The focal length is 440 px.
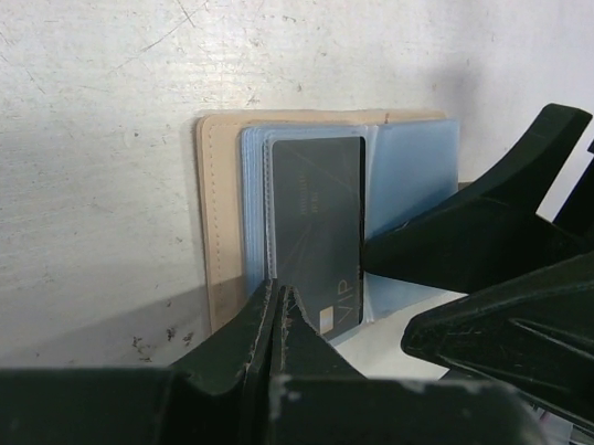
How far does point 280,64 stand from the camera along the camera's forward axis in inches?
6.40

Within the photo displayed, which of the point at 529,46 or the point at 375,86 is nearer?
the point at 375,86

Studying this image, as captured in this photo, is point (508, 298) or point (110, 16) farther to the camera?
point (508, 298)

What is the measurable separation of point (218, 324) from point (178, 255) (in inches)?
1.21

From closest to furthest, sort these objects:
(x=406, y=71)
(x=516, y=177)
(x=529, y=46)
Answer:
(x=516, y=177) < (x=406, y=71) < (x=529, y=46)

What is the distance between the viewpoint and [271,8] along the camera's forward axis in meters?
0.156

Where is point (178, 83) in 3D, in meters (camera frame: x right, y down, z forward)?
(-0.036, -0.042, 0.134)

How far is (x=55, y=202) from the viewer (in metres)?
0.113

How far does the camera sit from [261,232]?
0.160 meters

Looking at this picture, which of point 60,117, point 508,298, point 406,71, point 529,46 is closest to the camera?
point 60,117

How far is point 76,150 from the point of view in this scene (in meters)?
0.115

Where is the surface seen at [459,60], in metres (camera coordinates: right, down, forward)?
(0.095, -0.095, 0.258)

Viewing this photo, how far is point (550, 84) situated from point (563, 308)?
30.8 cm

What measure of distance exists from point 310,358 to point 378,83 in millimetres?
156

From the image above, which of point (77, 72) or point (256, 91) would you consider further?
point (256, 91)

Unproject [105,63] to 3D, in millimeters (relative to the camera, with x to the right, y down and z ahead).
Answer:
(-52, -43, 118)

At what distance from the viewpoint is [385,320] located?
23.7 cm

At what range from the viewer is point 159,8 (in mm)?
127

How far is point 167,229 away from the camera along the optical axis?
137 millimetres

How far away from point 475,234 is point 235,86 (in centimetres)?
13.1

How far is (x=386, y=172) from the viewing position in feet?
0.675

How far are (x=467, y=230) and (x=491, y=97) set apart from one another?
0.136 m

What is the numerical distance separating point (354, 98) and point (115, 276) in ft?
0.413
